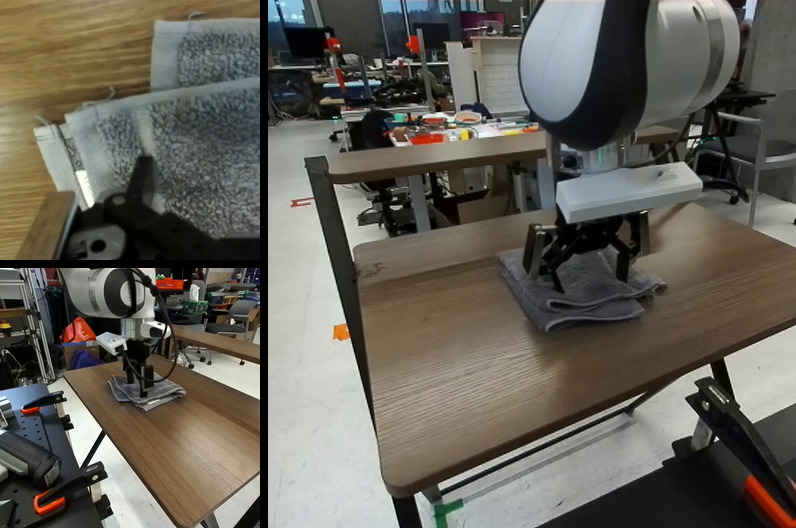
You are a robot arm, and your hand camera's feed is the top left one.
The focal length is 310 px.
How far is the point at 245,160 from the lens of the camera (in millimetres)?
149

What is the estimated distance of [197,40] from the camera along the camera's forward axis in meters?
0.139

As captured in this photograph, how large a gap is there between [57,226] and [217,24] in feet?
0.344

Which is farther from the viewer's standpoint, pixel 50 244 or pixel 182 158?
pixel 182 158

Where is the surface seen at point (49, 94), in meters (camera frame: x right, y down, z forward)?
(-0.040, -0.018, 0.169)

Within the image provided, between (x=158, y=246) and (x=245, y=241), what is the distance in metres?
0.027

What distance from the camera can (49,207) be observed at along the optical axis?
0.369ft

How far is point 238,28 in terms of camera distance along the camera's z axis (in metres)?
0.133

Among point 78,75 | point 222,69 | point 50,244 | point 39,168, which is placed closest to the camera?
point 50,244

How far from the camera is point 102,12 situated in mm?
150

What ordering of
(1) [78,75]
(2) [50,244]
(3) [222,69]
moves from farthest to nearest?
(1) [78,75] > (3) [222,69] > (2) [50,244]

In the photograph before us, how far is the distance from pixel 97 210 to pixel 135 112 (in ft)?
0.181

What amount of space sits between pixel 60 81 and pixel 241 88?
0.296 feet

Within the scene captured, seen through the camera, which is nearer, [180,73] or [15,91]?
[180,73]

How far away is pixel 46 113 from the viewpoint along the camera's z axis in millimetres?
173

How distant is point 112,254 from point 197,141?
71 millimetres

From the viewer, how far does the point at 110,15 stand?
0.491 feet

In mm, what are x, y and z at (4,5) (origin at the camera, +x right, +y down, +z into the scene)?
(-57, -59, 159)

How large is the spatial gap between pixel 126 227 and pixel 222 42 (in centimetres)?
9.1

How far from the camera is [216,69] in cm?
14.0

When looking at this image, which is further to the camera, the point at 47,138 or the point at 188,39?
the point at 47,138

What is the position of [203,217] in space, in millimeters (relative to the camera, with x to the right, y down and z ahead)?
(40, 48, 164)

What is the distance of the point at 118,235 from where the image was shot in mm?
103
